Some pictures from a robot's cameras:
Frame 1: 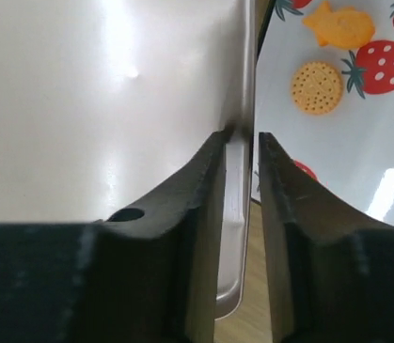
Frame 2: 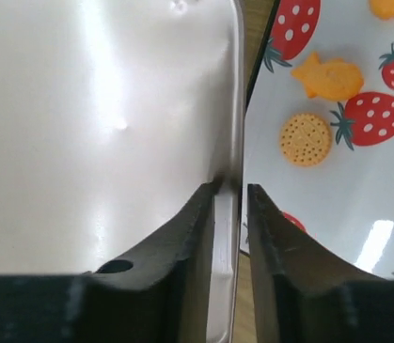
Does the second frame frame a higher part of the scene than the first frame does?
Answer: yes
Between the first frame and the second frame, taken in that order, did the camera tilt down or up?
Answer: up
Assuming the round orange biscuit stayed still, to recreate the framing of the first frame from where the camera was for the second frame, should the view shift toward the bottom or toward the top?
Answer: toward the bottom
